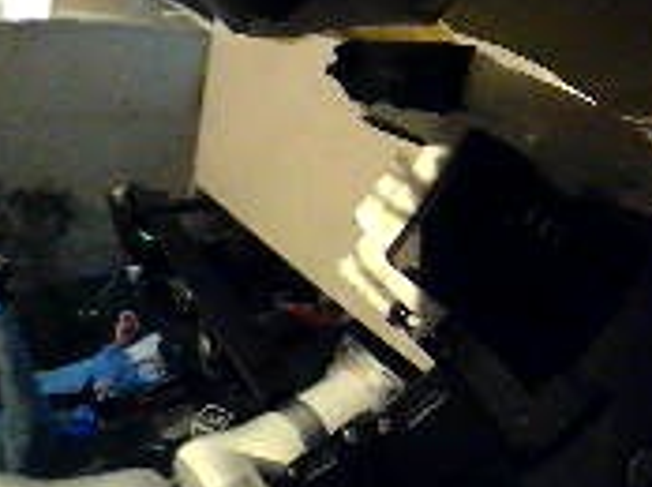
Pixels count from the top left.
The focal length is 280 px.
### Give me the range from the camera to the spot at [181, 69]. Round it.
around 134 cm

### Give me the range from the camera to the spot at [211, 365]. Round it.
around 58 cm

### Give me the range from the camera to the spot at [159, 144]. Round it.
around 159 cm

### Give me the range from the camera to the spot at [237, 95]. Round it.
around 57 cm

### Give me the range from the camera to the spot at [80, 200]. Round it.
around 147 cm

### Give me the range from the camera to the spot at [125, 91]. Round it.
around 122 cm

